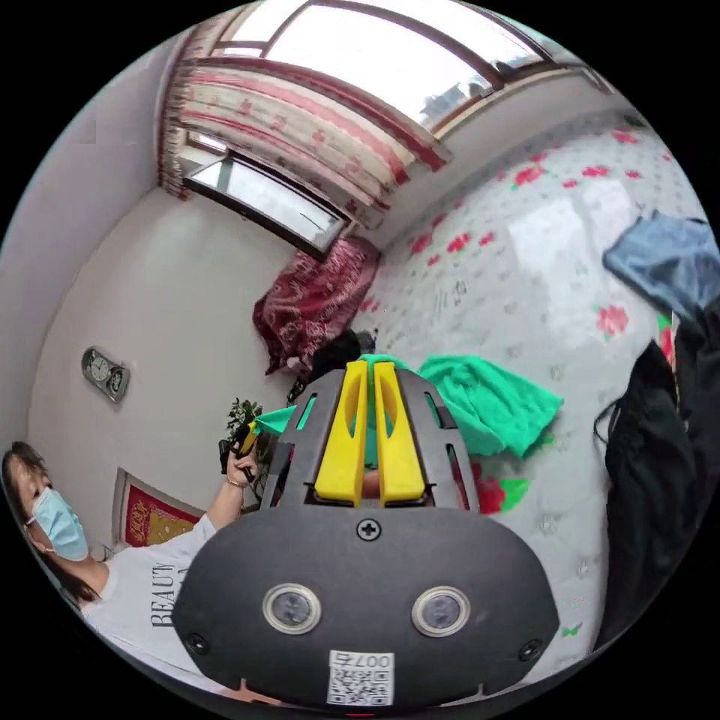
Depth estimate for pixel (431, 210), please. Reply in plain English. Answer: The camera sees pixel (431, 210) at a depth of 134 cm.
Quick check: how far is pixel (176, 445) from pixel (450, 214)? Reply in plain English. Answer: Taking depth into account, pixel (176, 445) and pixel (450, 214) are 272 cm apart.
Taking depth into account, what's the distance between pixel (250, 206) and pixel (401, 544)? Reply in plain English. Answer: The distance of pixel (250, 206) from pixel (401, 544) is about 207 cm.
